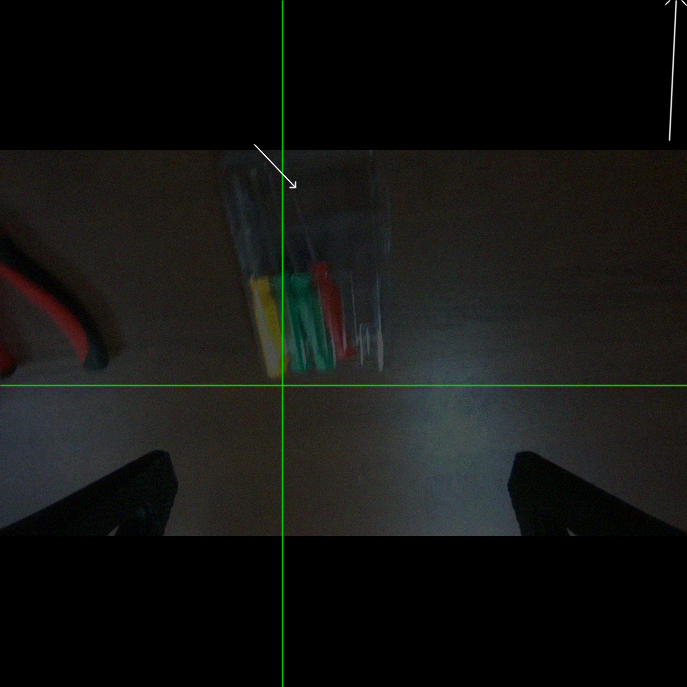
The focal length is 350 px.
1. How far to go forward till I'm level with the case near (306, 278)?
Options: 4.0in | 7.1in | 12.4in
4.0in
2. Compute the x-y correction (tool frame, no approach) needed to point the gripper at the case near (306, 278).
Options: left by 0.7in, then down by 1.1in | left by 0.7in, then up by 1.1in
left by 0.7in, then up by 1.1in
